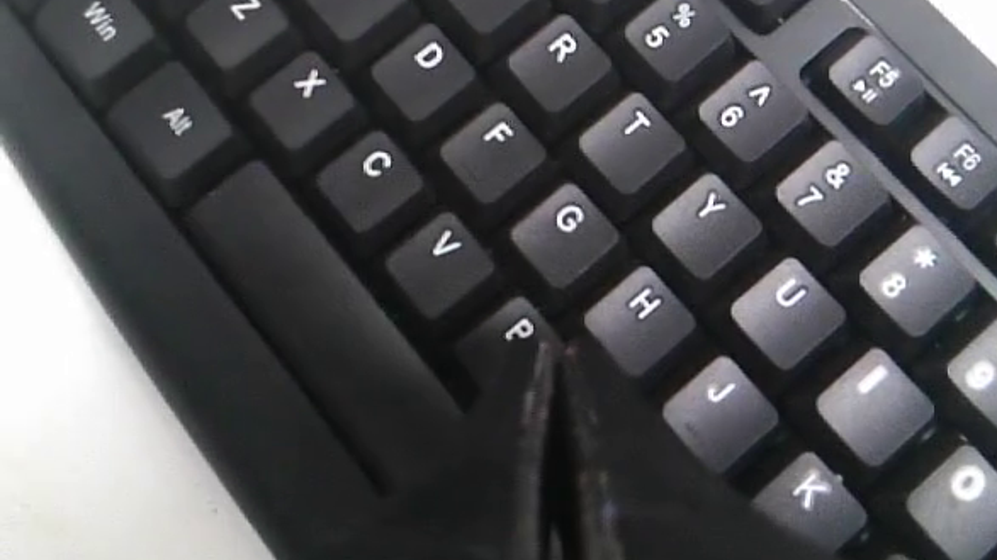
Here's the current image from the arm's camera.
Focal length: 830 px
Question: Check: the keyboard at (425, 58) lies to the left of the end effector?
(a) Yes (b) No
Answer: (a)

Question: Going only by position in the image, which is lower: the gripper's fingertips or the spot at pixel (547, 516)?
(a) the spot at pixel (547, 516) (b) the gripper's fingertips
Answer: (a)

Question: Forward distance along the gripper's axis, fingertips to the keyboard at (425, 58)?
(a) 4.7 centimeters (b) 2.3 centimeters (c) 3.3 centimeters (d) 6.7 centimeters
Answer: (a)

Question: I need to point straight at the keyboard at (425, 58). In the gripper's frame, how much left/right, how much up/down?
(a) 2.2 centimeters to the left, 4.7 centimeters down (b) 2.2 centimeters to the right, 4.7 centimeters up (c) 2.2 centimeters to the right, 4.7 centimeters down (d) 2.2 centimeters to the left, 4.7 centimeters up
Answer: (d)

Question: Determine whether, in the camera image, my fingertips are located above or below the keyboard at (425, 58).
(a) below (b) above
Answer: (a)

